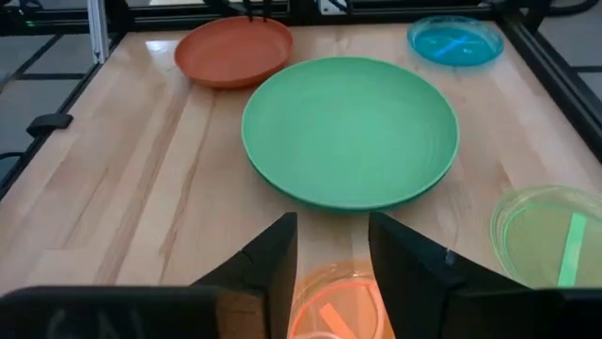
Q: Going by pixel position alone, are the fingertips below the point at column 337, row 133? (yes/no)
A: yes
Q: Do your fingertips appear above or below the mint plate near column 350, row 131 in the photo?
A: below
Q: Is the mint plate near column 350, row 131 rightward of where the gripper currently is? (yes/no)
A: yes
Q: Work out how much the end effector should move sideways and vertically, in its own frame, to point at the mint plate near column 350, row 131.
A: 5.1 centimetres to the right and 3.2 centimetres down
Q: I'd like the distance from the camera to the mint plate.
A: 39.0 centimetres
